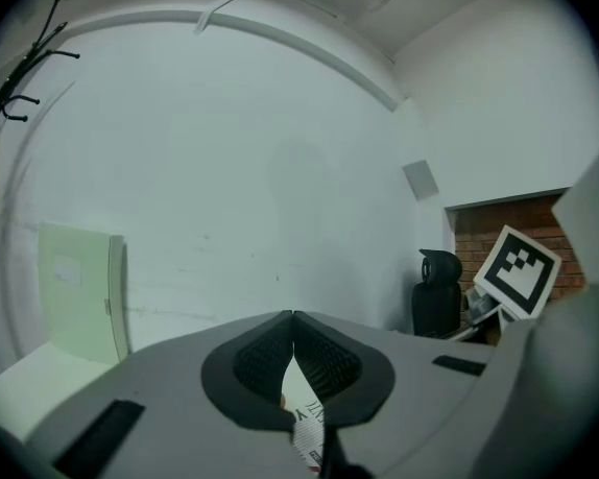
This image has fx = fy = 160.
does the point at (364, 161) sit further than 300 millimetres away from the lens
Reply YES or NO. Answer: YES
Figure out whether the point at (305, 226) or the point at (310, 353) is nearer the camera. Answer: the point at (310, 353)
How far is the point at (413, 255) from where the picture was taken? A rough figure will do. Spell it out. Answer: eight hundred seventeen millimetres
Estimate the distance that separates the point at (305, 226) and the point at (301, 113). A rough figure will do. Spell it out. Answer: four hundred fifty-one millimetres
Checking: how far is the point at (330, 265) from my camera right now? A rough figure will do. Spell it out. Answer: five hundred twenty-seven millimetres
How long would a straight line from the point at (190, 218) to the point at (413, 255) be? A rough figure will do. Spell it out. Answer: one thousand sixty millimetres
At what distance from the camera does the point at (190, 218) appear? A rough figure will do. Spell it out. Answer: three hundred forty-one millimetres
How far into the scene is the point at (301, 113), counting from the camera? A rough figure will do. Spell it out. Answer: five hundred ten millimetres
